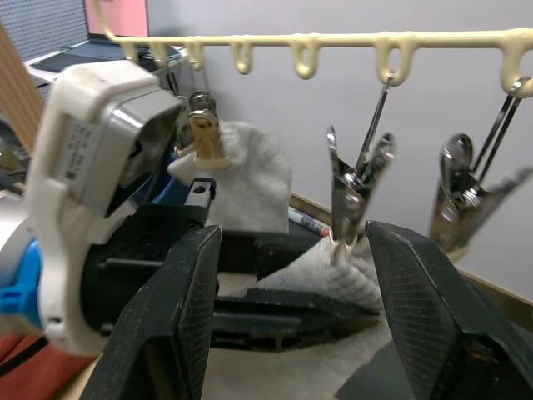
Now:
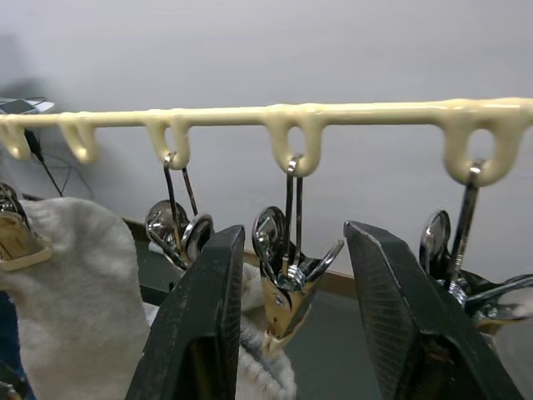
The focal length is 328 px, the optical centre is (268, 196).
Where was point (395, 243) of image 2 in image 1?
on the gripper
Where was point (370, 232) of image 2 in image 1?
on the gripper
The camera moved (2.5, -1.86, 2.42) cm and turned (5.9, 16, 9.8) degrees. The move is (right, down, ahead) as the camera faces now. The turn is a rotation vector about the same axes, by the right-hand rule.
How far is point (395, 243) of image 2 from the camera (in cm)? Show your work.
Same point in image 1: it moves with the camera, so can't triangulate
Estimated depth ≈ 8.1 cm
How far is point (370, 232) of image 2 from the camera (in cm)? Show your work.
Same point in image 1: it moves with the camera, so can't triangulate
Estimated depth ≈ 9.3 cm
